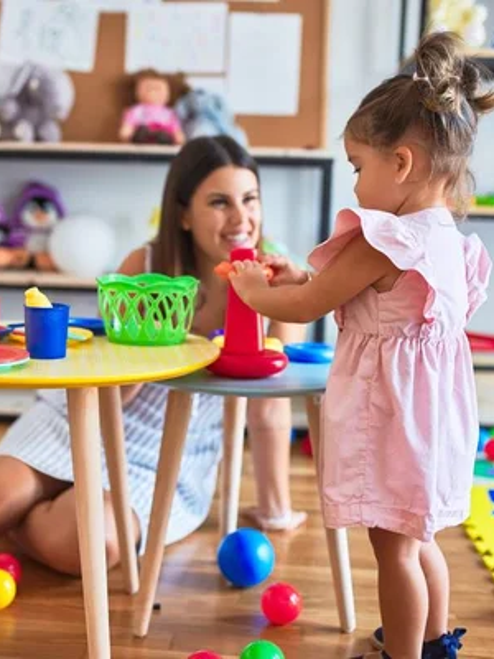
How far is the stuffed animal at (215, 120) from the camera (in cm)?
271.7
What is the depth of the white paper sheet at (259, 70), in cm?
285.9
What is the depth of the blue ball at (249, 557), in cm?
160.4
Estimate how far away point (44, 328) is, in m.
1.204
